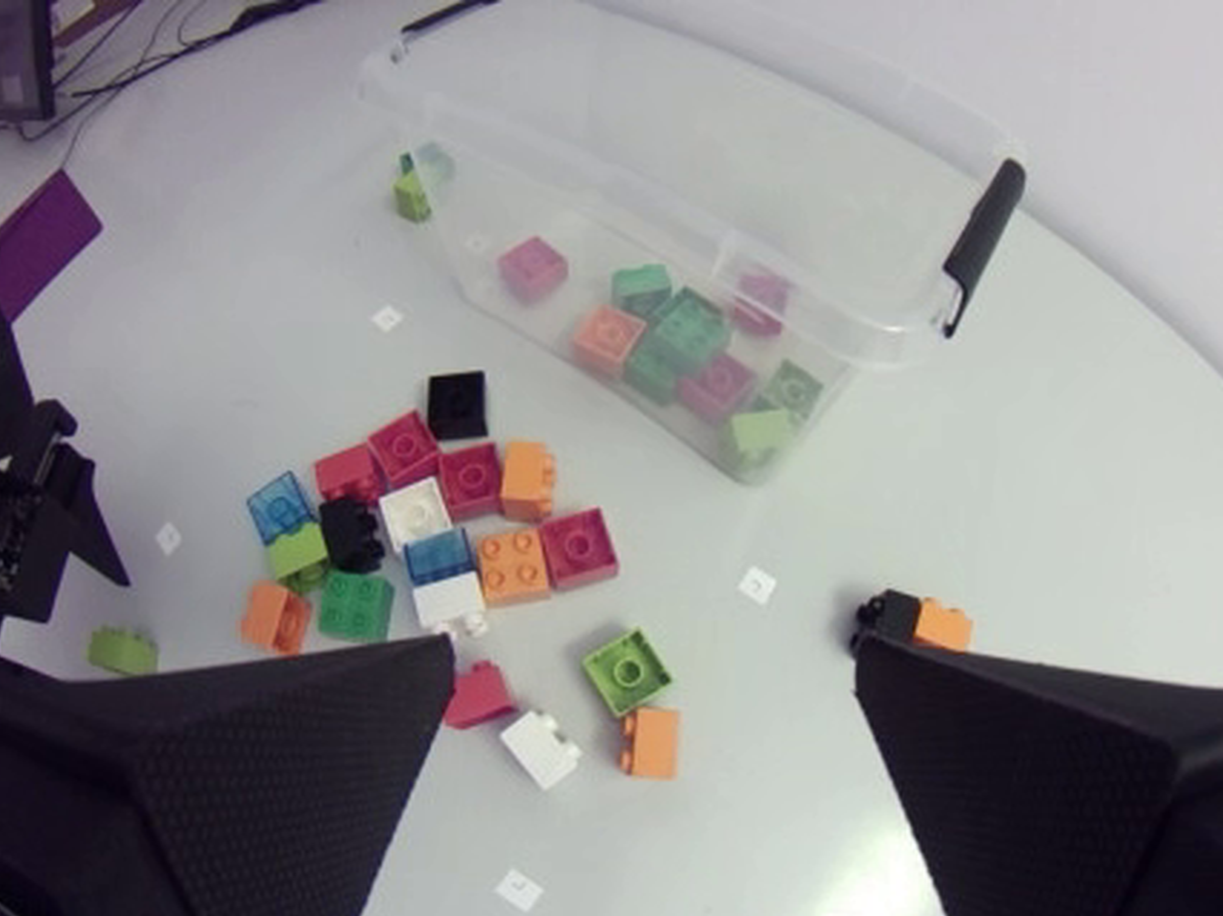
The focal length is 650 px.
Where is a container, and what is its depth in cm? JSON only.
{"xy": [621, 110], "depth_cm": 37.8}
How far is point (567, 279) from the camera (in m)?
0.30
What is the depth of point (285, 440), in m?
0.34
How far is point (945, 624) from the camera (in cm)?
30.1
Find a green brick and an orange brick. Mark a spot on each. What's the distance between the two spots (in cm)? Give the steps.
Green brick: at (627, 673), depth ≈ 29.9 cm
Orange brick: at (512, 569), depth ≈ 30.7 cm
Difference in the image plane ≈ 7.3 cm
Depth difference = 30.7 − 29.9 = 0.8 cm
Straight-line distance = √(difference in the image plane² + depth difference²) = √(7.3² + 0.8²) = 7.3 cm
